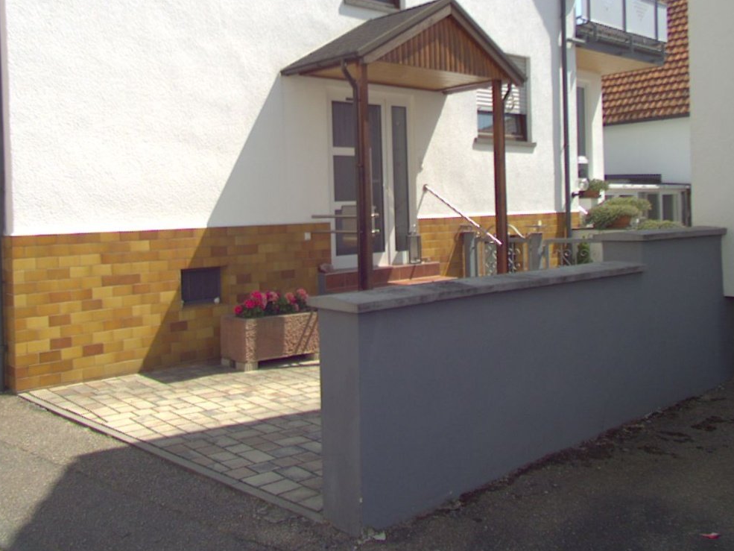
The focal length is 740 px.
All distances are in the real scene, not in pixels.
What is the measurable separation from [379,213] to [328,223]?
961 millimetres

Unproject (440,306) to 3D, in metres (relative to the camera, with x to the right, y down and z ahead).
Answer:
(0.83, 0.34, 8.71)

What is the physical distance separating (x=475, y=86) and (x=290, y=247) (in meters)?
3.44

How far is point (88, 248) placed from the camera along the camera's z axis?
6402mm

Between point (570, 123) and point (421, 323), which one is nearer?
point (421, 323)

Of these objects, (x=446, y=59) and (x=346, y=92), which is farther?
(x=346, y=92)

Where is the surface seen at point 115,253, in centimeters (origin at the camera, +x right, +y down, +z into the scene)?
(-228, -19, 656)

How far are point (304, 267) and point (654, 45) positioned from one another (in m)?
9.19

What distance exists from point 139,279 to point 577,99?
8174 millimetres

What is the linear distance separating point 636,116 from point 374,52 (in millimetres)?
16965

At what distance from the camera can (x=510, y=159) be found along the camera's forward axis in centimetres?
1087

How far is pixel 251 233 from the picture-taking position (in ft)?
25.2

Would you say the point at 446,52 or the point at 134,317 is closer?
the point at 134,317

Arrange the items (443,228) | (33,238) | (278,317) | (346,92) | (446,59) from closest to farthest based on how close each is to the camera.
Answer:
1. (33,238)
2. (278,317)
3. (446,59)
4. (346,92)
5. (443,228)

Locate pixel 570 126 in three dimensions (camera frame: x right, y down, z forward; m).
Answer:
(3.18, -2.28, 11.89)

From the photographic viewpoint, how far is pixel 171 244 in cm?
702

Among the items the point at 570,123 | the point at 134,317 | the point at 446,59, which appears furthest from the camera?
the point at 570,123

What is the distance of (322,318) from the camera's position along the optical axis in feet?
25.0

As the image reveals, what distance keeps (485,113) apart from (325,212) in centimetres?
357

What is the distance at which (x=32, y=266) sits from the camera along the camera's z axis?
20.0 ft

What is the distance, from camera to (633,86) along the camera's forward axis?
23.1 m

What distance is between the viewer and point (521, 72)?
29.2 ft

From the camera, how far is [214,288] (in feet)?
25.3
